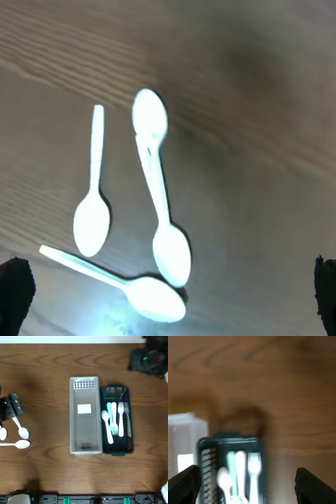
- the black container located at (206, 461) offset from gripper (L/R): Left: 0.087 metres
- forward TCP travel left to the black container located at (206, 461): 0.192 metres
